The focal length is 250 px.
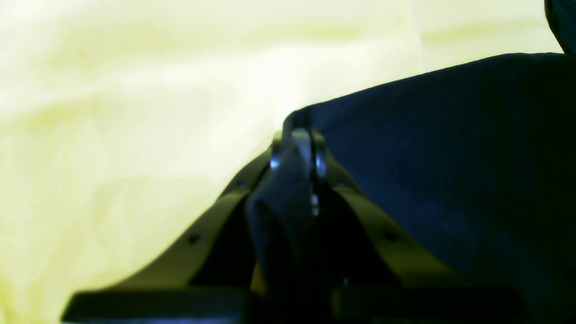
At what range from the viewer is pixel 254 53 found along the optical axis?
12.8 centimetres

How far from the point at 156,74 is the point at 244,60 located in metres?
0.042

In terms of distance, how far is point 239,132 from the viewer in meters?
0.123

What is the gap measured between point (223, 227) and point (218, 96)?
0.074 meters

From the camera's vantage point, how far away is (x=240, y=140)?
0.402ft

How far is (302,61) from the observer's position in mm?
137

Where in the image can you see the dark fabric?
[450,158]

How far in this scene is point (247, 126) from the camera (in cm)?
12.5

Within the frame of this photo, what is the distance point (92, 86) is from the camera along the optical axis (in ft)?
0.352

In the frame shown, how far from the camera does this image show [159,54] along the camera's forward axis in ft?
0.376

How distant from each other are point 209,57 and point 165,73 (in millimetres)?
22

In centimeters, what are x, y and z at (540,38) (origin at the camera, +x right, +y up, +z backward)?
(20.5, 10.5, -19.7)

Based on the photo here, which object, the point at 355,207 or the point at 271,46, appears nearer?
the point at 355,207

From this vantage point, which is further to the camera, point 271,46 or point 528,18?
point 528,18

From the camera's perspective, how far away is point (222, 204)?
0.083 metres

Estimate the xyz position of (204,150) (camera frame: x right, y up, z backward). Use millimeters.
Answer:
(-42, 6, -117)

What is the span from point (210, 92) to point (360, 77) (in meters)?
0.087

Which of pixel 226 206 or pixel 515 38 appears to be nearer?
pixel 226 206
